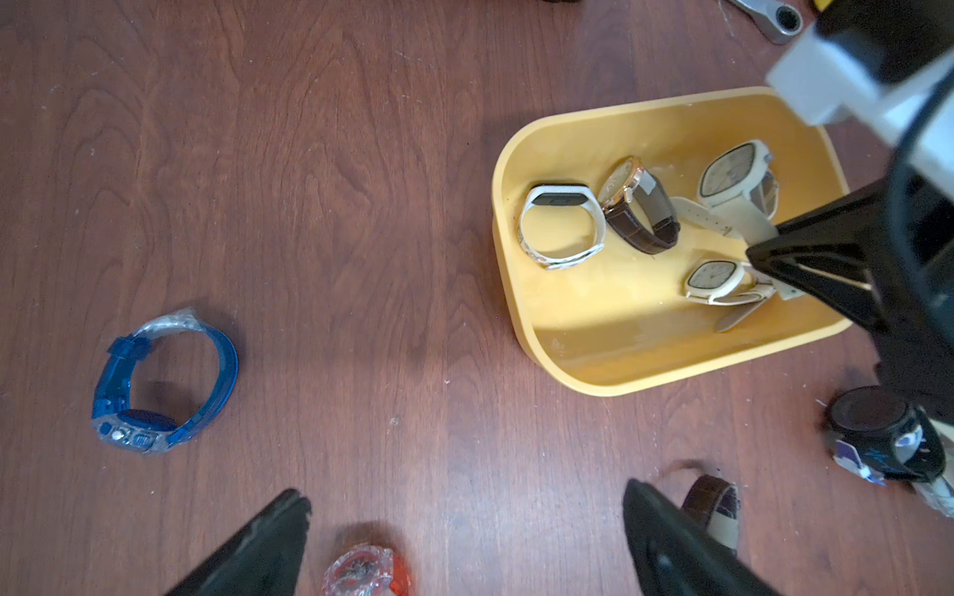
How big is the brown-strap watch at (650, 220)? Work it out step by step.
Real size ~ 7.2 cm
Opposite edges: (608, 177), (674, 245)
Size in pixels = sqrt((674 - 608)**2 + (245 - 177)**2) = 95 px
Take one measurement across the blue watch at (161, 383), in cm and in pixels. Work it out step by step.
Real size ~ 7.0 cm
Opposite edges: (134, 332), (191, 438)
Size in pixels = sqrt((191 - 134)**2 + (438 - 332)**2) = 120 px
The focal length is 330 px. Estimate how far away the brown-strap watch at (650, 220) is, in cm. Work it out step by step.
Distance = focal length * real size / size in pixels = 330 * 7.2 / 95 = 25.0 cm
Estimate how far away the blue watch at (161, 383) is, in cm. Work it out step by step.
Distance = focal length * real size / size in pixels = 330 * 7.0 / 120 = 19.2 cm
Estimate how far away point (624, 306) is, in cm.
26.4
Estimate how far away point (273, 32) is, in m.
0.264
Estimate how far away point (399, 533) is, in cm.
22.5
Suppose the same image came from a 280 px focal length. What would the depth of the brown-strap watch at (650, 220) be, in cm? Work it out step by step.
Distance = focal length * real size / size in pixels = 280 * 7.2 / 95 = 21.2 cm
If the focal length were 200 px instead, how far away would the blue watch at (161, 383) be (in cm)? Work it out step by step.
Distance = focal length * real size / size in pixels = 200 * 7.0 / 120 = 11.7 cm
